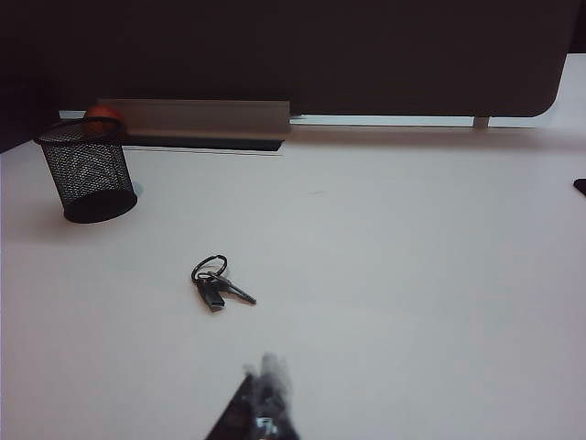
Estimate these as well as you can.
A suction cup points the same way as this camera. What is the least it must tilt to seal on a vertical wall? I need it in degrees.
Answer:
30 degrees
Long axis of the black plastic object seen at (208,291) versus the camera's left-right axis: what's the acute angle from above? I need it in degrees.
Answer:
64 degrees
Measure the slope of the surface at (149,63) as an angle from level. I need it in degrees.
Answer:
86 degrees
